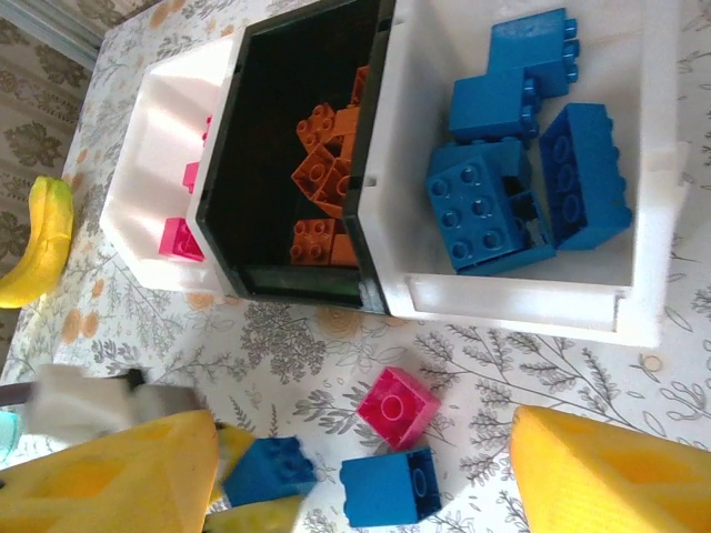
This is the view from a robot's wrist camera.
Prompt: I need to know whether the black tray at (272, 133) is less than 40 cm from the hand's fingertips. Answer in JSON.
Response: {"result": true}

